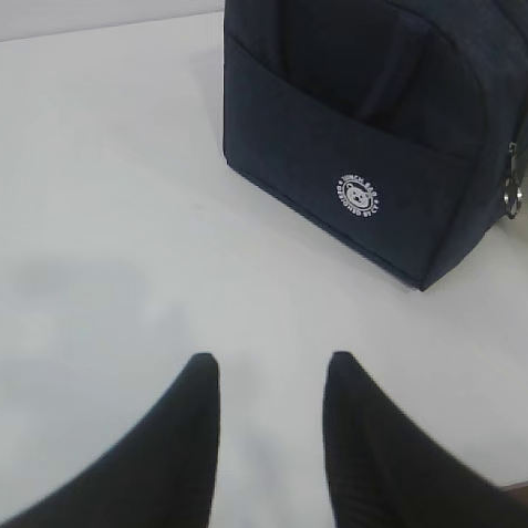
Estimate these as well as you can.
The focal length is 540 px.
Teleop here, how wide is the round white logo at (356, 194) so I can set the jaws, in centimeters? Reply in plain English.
The real width of the round white logo at (356, 194) is roughly 3.3 centimeters.
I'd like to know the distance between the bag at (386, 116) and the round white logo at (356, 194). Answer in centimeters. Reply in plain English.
The estimated distance from the round white logo at (356, 194) to the bag at (386, 116) is 6.4 centimeters.
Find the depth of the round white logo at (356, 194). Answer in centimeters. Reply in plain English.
In this image, the depth of the round white logo at (356, 194) is roughly 37.3 centimeters.
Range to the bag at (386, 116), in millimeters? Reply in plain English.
The bag at (386, 116) is at a depth of 326 millimeters.
